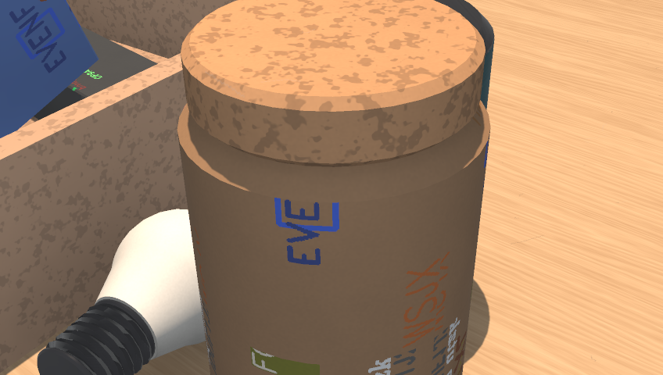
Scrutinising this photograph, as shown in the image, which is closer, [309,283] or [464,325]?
[309,283]

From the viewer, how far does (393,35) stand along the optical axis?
0.165 meters

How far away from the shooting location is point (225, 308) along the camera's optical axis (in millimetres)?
178

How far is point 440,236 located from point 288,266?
1.26 inches

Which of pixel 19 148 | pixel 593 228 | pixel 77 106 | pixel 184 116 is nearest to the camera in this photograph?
pixel 184 116

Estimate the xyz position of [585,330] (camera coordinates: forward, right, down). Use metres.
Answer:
(0.283, 0.092, 0.052)

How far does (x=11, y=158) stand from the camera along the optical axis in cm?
24.5

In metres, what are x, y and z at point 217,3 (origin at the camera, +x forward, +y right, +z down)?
(0.434, -0.063, -0.102)

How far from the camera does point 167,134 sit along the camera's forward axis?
30.0cm

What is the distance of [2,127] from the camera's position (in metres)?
0.298

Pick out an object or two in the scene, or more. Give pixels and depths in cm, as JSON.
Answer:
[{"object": "bulb", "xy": [136, 305], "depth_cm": 24.4}]

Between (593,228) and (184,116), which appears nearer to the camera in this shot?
(184,116)

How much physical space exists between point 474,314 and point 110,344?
131 mm

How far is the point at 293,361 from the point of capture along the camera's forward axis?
17.4 cm

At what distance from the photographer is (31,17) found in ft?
0.910

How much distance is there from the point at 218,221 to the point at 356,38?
4.8 centimetres

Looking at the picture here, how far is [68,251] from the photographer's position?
27.7 centimetres

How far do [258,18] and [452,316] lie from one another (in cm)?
8.1
